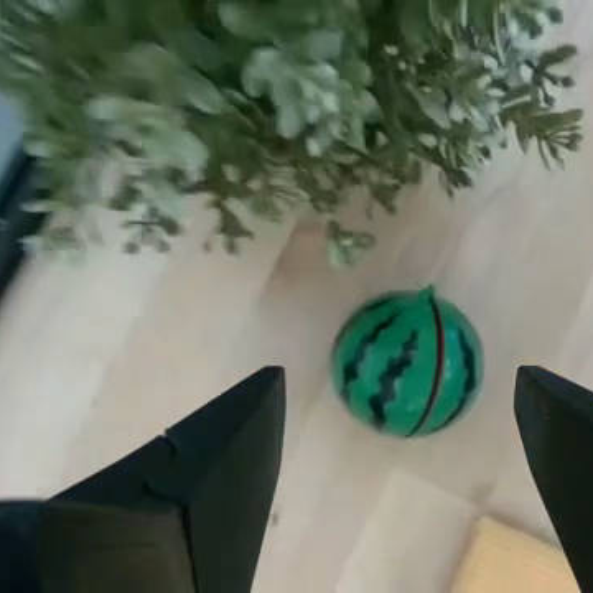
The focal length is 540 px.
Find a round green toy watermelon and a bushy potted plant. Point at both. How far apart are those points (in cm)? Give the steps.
Round green toy watermelon: at (406, 363), depth ≈ 20.0 cm
Bushy potted plant: at (256, 106), depth ≈ 11.8 cm
Offset across the image ≈ 7.8 cm
Depth offset = 20.0 - 11.8 = 8.2 cm
Distance = sqrt(offset across the image^2 + depth offset^2) = sqrt(7.8^2 + 8.2^2) = 11.3 cm
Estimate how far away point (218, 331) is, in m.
0.263
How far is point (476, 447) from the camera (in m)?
0.255
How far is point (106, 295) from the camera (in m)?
0.265
